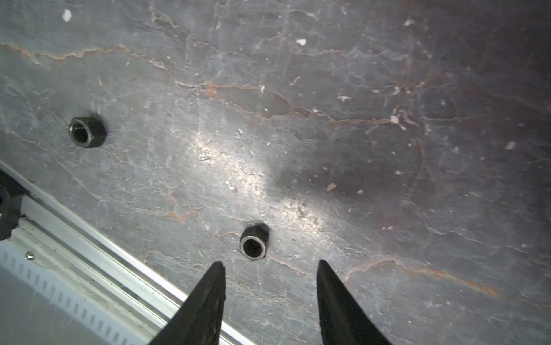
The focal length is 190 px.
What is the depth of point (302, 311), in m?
0.163
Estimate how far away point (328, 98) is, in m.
0.122
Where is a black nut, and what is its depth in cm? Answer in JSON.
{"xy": [87, 128], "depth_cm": 14.6}
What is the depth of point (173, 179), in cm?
15.6
